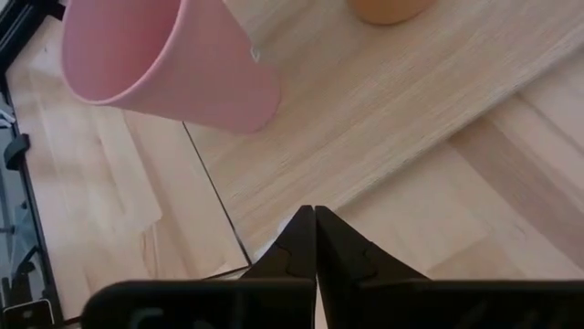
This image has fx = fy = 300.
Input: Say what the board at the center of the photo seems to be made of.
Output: Wood, or something wood-look
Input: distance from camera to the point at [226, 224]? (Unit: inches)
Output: 10.2
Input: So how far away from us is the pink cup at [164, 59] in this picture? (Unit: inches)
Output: 4.4
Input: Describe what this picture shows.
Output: A tilted view past a dark gripper shows a pink cup-like container and part of an orange-brown object on light wood-grain surfaces, with dark-edged items at the left.
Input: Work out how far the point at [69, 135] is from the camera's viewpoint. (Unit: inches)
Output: 15.5
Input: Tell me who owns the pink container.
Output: Can't tell from the photo
